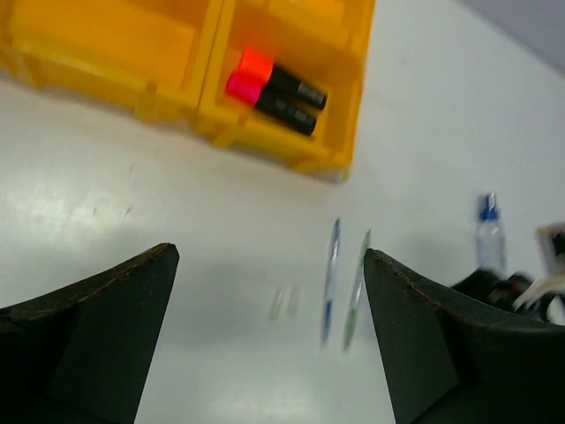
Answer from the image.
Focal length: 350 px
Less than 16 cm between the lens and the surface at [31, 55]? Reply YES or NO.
NO.
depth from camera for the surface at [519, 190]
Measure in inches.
Roughly 22.1 in.
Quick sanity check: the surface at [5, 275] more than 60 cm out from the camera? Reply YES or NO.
NO.
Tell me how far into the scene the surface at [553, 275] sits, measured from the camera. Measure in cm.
25.2 cm from the camera.
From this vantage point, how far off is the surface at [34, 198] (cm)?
Somewhere near 28.1 cm.
